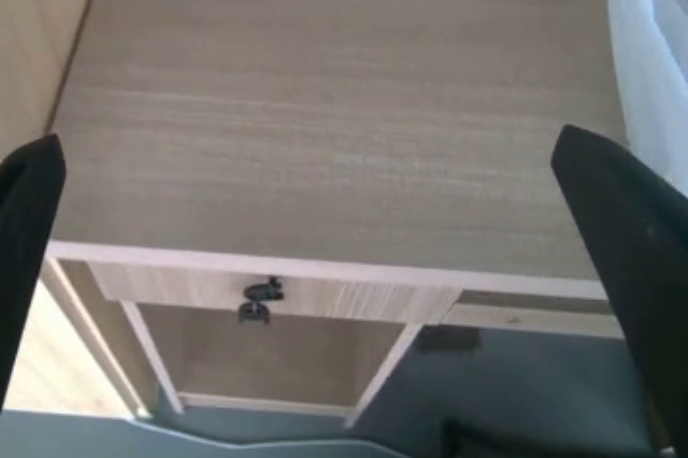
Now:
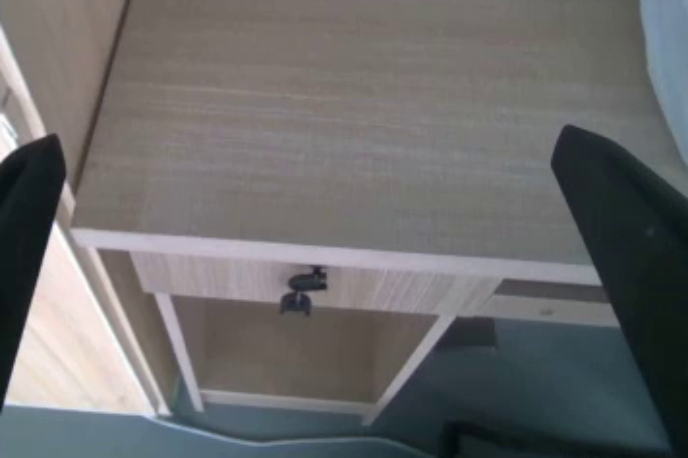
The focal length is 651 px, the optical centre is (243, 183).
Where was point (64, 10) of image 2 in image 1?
[11, 17]
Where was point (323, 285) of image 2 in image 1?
[280, 294]
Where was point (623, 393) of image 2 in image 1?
[606, 396]
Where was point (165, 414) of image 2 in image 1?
[144, 416]
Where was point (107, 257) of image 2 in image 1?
[67, 267]
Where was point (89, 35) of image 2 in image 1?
[43, 42]
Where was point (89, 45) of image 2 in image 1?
[43, 51]
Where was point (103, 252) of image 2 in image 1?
[62, 262]
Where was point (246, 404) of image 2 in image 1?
[227, 407]
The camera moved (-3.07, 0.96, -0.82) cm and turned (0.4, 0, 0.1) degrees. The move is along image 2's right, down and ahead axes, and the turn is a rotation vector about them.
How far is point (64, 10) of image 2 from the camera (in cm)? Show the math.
In image 1: (11, 17)
Lens distortion: small
Without the rotation = (11, 17) rotated by (-0.4, 0, -0.1) degrees = (11, 22)
Disparity in x = 11 - 64 = -53 px
Pixels from centre = 11 - 243 = -232 px
Depth = (focal length × move right - pixels from centre × move ahead) / disparity = (651 × (-3.07) - (-232) × (-0.82)) / (-53) = (-1998.57 - 190.24) / (-53) = -2188.81 / (-53) = 41.3 cm
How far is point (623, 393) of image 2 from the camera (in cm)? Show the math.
In image 1: (606, 396)
Lens distortion: small
Without the rotation = (606, 396) rotated by (-0.4, 0, -0.1) degrees = (607, 400)
Disparity in x = 607 - 623 = -16 px
Pixels from centre = 607 - 243 = 364 px
Depth = (focal length × move right - pixels from centre × move ahead) / disparity = (651 × (-3.07) - 364 × (-0.82)) / (-16) = (-1998.57 - (-298.48)) / (-16) = -1700.09 / (-16) = 106.3 cm
